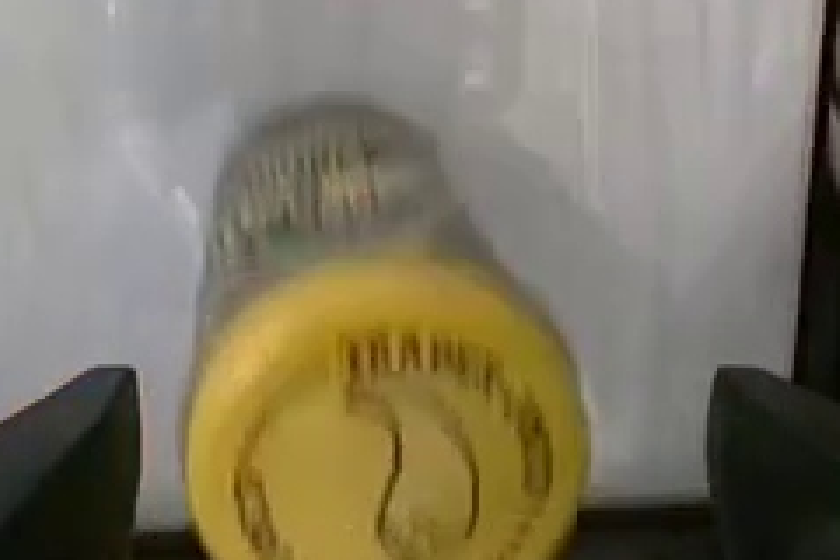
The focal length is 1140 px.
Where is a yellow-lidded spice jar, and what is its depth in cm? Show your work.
Location: (379, 428)
Edge pixels: (194, 369), (575, 369)
Apparent size = 575 − 194 = 381 px
Real size ≈ 4.4 cm
Distance = focal length × real size ÷ apparent size = 1140 × 4.4 ÷ 381 = 13.2 cm
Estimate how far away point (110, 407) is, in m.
0.094
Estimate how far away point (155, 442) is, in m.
0.250
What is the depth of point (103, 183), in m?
0.232
